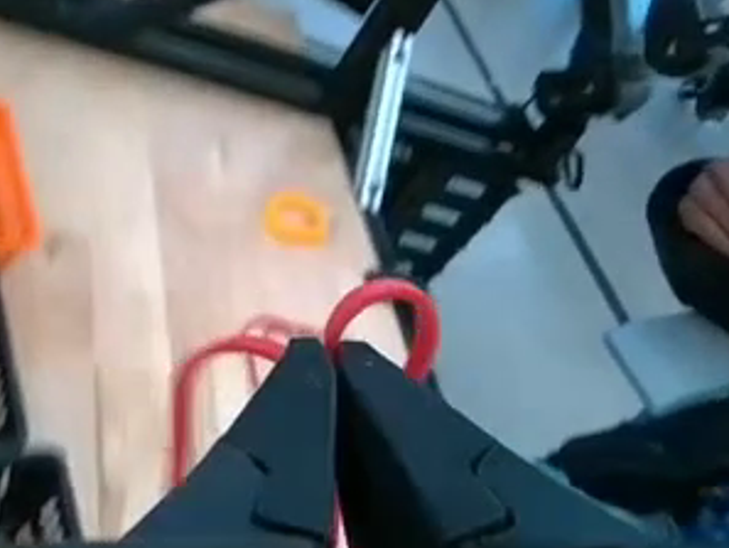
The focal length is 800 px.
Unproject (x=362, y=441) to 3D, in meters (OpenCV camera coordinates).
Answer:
(-0.001, 0.018, 0.086)

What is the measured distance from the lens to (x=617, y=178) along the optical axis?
3301 millimetres

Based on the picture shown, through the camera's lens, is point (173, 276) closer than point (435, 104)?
Yes

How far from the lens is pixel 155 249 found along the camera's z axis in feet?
1.675

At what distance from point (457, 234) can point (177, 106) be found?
14.67 inches

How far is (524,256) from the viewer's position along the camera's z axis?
2526 millimetres

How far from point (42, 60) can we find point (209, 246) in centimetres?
20.2

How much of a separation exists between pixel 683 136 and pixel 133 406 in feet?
13.342

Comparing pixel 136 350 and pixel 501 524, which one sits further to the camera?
pixel 136 350

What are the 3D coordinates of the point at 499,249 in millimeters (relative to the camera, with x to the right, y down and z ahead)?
(394, -77, 2467)

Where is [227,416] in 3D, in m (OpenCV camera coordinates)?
(-0.080, 0.082, 0.459)

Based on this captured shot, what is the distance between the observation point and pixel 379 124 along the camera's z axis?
0.681m

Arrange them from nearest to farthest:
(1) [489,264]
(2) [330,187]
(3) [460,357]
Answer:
(2) [330,187] → (3) [460,357] → (1) [489,264]

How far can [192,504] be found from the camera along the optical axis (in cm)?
6.3

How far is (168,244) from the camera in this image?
1.706 feet

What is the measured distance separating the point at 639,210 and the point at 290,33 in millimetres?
2677

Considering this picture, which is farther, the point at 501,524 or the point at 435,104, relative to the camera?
the point at 435,104

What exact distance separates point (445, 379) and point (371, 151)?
1.313 meters

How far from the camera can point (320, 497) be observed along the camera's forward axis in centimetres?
6.6

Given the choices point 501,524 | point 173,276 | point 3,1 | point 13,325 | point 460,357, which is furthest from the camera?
point 460,357

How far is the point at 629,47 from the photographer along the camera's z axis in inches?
31.12

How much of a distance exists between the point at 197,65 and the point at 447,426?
2.056ft

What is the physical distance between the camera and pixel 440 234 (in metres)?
0.881
